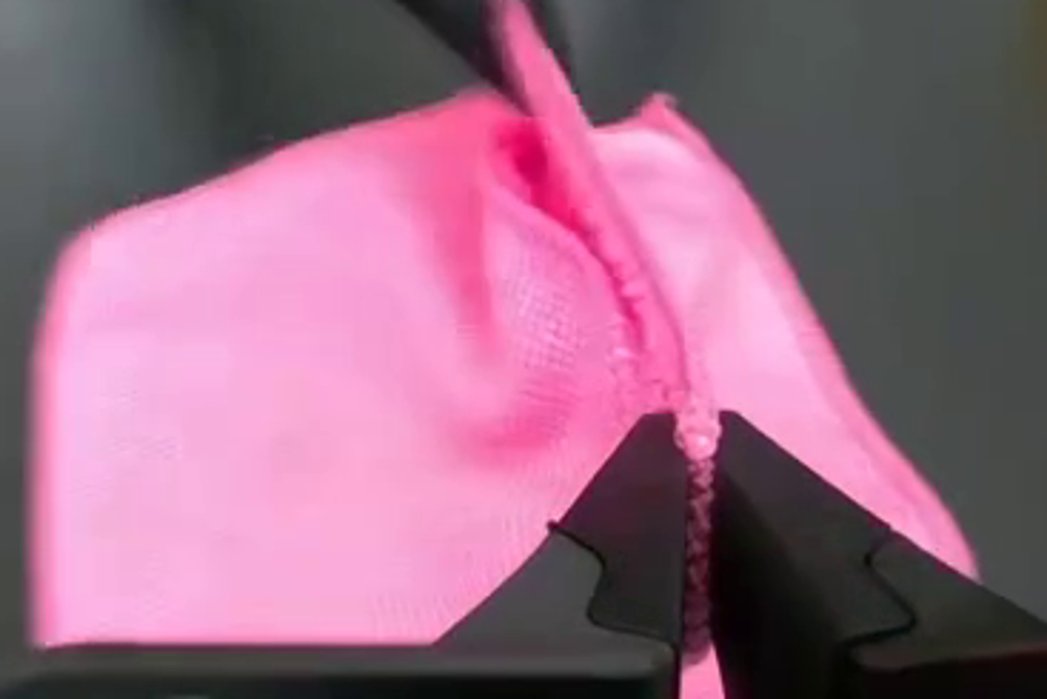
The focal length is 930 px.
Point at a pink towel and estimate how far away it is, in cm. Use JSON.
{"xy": [369, 335], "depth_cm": 19.5}
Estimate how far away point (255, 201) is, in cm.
21.3
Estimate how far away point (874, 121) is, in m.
0.257
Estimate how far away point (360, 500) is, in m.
0.180
